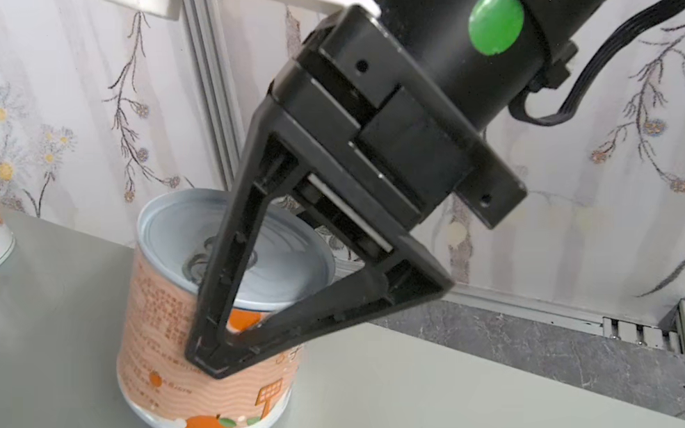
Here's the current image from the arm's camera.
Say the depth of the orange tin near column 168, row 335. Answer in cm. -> 14.6 cm from the camera.
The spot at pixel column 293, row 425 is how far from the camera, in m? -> About 0.188 m from the camera.
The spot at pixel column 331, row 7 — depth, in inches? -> Approximately 5.2 in.
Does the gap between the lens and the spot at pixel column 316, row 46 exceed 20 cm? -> No.
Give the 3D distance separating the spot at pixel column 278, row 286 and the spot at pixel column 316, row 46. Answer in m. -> Straight line: 0.071 m.
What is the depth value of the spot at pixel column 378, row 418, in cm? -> The spot at pixel column 378, row 418 sits about 18.9 cm away.
